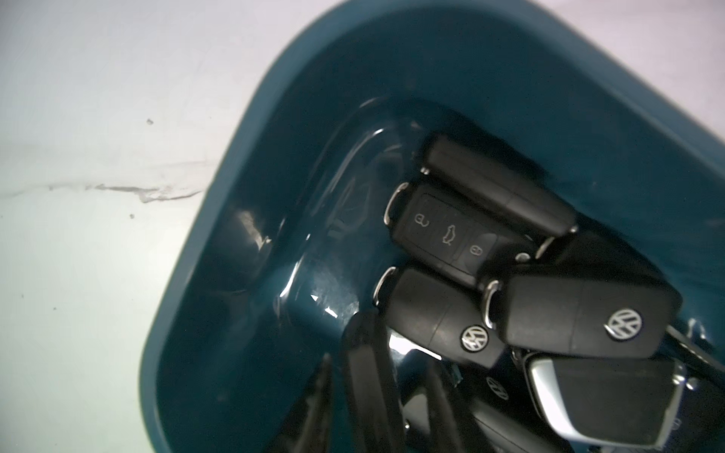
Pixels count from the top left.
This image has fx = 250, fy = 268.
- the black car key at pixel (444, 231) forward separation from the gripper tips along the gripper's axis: 2.9 cm
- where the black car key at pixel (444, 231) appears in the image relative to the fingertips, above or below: Above
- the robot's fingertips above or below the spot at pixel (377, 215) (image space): Below
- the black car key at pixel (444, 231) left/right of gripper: Right
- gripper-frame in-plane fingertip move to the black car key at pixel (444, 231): 2.8 cm to the right, 4.0 cm up
